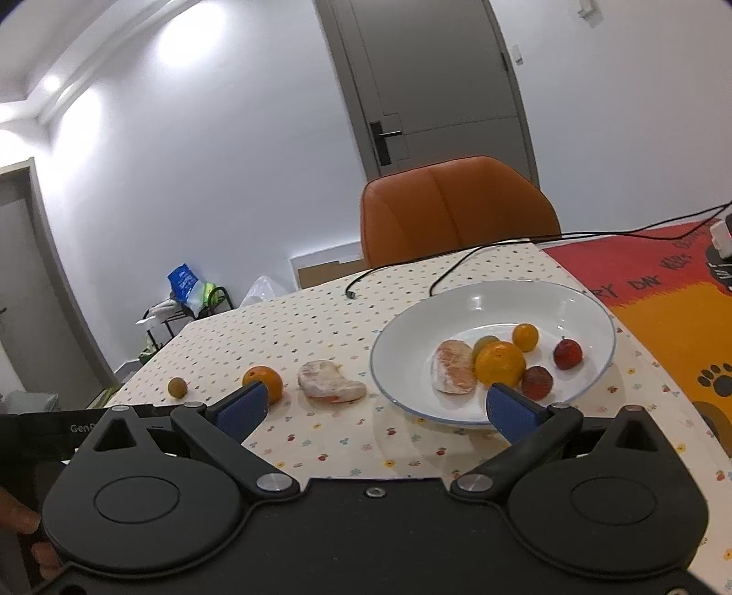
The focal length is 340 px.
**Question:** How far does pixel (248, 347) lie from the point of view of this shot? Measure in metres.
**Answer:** approximately 0.463 m

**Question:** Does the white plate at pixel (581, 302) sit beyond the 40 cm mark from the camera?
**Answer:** no

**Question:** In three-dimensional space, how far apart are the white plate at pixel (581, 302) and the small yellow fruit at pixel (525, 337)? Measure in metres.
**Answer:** approximately 0.066 m

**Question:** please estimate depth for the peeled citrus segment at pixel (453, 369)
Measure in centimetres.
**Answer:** approximately 26.3 cm

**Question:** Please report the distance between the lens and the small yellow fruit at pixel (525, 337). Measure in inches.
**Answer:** approximately 10.8 in

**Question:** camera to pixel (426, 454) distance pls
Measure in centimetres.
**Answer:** approximately 22.0 cm

